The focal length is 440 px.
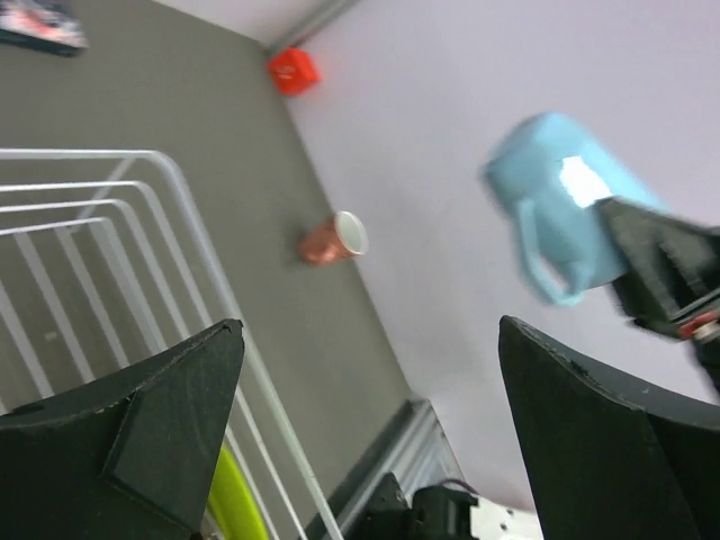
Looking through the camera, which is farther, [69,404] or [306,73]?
[306,73]

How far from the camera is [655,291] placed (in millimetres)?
266

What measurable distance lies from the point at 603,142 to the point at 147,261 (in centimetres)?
62.7

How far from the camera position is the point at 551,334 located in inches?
28.16

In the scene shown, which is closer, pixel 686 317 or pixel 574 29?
pixel 686 317

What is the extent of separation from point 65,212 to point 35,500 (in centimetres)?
41.7

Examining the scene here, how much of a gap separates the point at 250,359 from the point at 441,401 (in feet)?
1.45

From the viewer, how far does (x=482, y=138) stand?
2.317 ft

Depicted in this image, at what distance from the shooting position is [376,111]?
77.3 centimetres

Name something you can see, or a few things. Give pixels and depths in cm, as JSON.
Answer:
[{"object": "salmon-pink mug", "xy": [334, 239], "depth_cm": 62.5}]

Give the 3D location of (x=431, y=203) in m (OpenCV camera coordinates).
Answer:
(0.113, -0.117, 0.760)

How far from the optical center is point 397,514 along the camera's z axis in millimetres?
554

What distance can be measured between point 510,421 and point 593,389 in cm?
76.1

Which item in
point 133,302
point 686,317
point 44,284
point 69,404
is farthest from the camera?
point 133,302

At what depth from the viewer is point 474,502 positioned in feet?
1.69

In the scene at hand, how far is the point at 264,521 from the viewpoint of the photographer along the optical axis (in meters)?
0.46

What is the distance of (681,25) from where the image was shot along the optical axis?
22.65 inches

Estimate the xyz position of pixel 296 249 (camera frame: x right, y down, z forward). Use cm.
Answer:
(-10.6, -3.3, 67.1)
